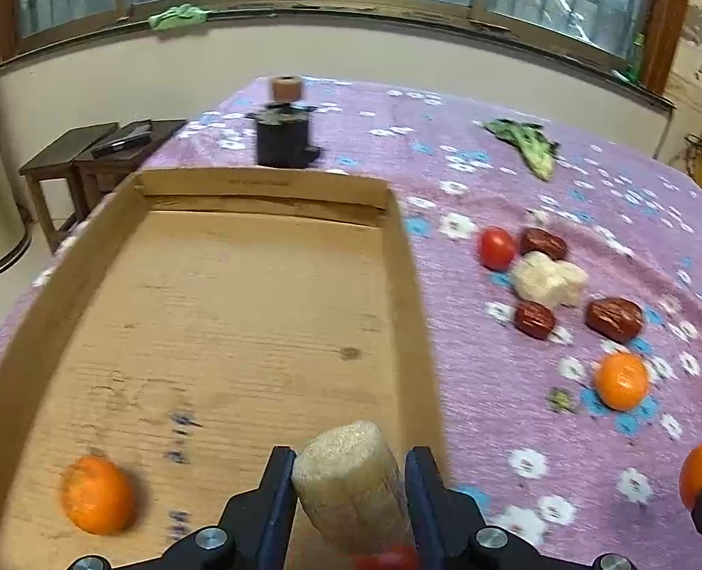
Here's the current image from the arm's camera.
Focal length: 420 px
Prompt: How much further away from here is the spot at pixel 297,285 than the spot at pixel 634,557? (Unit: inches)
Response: 4.9 in.

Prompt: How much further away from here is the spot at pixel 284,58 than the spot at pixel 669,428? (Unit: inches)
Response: 40.7 in.

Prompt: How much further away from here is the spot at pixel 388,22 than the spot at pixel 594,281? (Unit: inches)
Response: 32.8 in.

